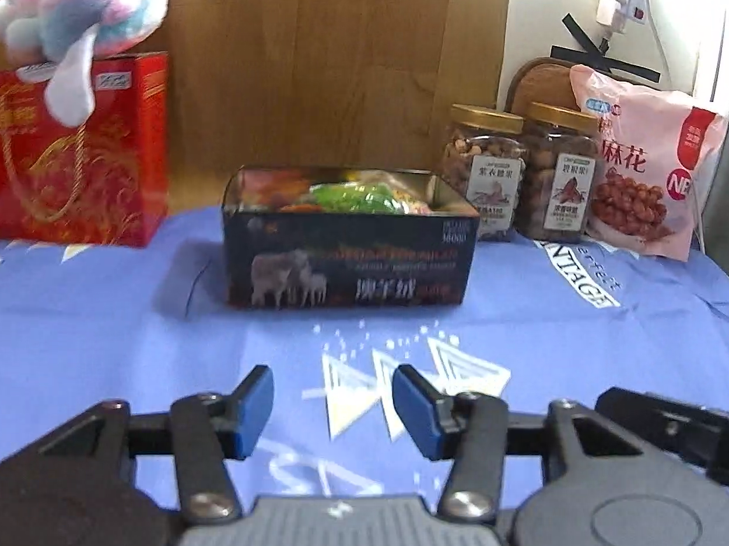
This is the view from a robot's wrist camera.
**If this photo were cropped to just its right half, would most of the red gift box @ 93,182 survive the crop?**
No.

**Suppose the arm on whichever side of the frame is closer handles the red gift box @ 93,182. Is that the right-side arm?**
No.

